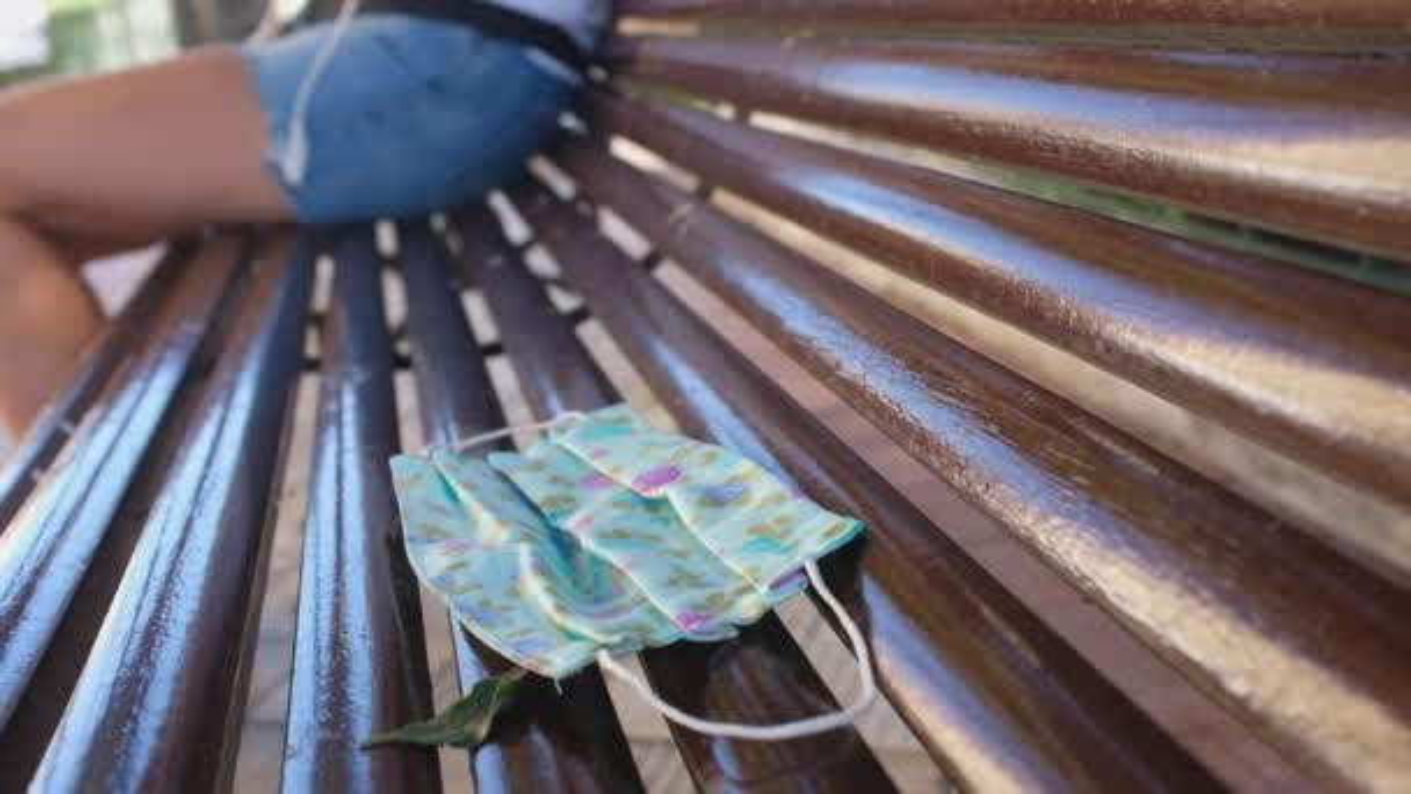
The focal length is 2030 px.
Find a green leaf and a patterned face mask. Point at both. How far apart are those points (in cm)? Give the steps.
Green leaf: pixel (458, 718), depth ~ 73.1 cm
Patterned face mask: pixel (611, 546), depth ~ 83.4 cm
Offset across the image ~ 7.4 cm
Depth offset = 83.4 - 73.1 = 10.3 cm
Distance = sqrt(offset across the image**2 + depth offset**2) = sqrt(7.4**2 + 10.3**2) = 12.7 cm
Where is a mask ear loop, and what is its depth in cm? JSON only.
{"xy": [783, 727], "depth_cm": 69.7}
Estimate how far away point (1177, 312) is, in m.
0.682
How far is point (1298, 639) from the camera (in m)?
0.605
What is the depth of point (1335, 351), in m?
0.621
